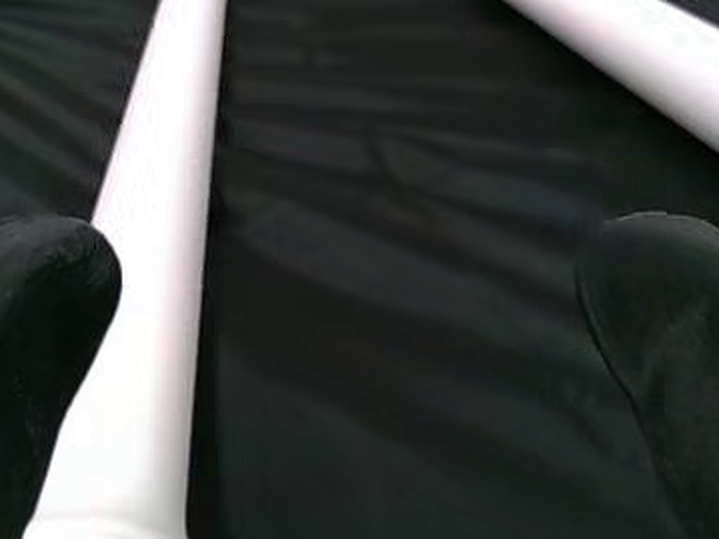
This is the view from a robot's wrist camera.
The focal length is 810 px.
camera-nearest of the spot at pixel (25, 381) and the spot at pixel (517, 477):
the spot at pixel (25, 381)
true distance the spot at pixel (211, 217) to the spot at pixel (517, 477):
14.3 centimetres
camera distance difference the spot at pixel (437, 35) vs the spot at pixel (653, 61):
7.7 centimetres
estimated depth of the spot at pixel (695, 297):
8.1 centimetres
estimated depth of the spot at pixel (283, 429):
23.0 centimetres
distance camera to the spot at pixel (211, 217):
29.7 centimetres
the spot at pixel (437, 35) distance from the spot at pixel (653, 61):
11.0 centimetres
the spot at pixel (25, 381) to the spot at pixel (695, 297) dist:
6.4 centimetres
